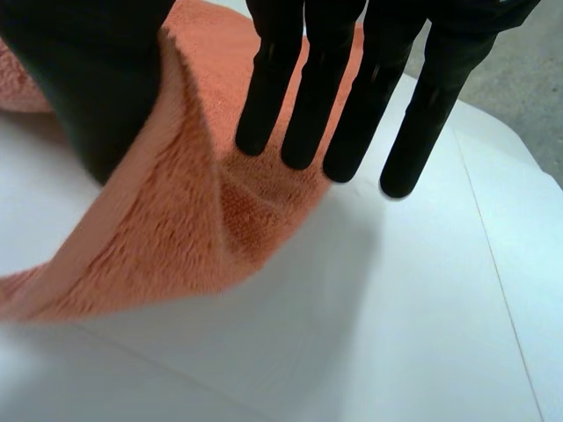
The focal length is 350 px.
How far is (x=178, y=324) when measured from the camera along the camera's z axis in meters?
0.118

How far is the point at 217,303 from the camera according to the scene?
0.128 m

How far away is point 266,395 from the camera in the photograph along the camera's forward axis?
0.368 feet

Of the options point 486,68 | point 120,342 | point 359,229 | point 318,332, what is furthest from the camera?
point 486,68

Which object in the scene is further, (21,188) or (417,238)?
(417,238)

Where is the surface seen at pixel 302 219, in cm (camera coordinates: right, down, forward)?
(1.2, 0.6, 17.7)

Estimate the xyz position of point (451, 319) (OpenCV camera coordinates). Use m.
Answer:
(0.085, 0.055, 0.169)

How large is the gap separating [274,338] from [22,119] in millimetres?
148

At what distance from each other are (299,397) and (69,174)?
12.8cm

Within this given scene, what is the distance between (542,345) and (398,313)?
88mm

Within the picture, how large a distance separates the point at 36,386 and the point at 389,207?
18.9 cm

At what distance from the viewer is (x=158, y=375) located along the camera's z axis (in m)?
0.105

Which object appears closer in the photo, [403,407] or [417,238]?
[403,407]

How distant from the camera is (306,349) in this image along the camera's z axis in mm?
129

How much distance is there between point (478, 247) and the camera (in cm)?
22.6

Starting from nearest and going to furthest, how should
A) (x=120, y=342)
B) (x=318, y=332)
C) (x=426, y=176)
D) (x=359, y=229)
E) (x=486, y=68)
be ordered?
(x=120, y=342), (x=318, y=332), (x=359, y=229), (x=426, y=176), (x=486, y=68)

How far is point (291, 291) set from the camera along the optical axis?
0.145 meters

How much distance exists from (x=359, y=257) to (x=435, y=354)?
0.178 ft

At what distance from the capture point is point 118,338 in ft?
0.355

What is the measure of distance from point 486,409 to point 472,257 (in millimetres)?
100

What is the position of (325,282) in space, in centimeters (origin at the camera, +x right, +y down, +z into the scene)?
(2.1, 3.3, 15.6)

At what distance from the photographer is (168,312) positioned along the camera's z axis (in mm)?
119

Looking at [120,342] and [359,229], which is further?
[359,229]
